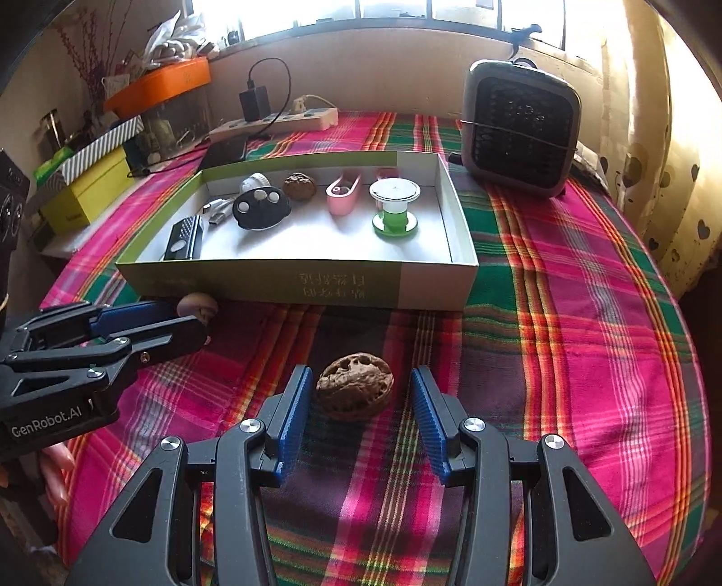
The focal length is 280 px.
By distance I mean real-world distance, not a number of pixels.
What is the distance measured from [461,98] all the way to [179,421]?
0.63 m

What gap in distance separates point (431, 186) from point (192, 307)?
21.7 cm

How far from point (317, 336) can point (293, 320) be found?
1.8 centimetres

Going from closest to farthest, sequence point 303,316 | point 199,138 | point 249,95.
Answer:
point 303,316, point 249,95, point 199,138

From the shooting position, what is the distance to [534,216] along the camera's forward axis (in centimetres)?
21.0

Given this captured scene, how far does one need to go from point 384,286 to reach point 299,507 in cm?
11.1

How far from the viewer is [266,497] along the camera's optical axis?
9.3 centimetres

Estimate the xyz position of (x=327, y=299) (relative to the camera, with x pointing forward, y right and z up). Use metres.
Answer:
(0.151, -0.017, 0.002)

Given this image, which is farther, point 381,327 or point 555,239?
point 555,239

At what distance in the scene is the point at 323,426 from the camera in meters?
0.12

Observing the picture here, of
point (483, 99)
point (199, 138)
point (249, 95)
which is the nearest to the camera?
point (483, 99)

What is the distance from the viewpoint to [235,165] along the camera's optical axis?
0.23m

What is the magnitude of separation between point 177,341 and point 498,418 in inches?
6.18

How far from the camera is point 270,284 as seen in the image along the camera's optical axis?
145 mm

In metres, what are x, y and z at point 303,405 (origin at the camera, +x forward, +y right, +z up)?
(0.101, -0.021, -0.040)

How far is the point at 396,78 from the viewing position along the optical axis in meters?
0.42

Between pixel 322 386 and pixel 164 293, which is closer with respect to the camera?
pixel 322 386

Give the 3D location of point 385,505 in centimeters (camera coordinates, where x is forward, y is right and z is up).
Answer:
(9.0, 1.1, -8.2)

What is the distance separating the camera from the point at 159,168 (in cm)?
40.0

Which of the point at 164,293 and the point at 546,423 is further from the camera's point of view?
the point at 164,293

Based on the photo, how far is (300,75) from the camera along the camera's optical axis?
43.8 centimetres

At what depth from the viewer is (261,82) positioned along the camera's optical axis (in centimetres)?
45.3

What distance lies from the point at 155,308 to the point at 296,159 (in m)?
0.17
